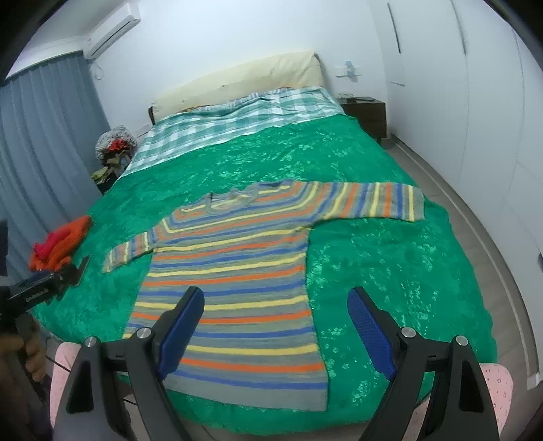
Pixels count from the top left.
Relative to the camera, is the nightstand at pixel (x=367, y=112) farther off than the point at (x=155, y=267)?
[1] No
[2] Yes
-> [2]
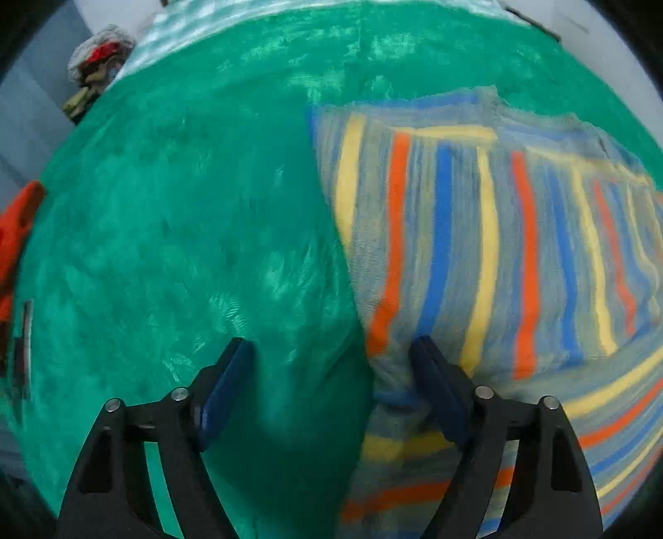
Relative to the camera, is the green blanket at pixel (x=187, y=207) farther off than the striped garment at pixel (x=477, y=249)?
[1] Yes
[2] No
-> [1]
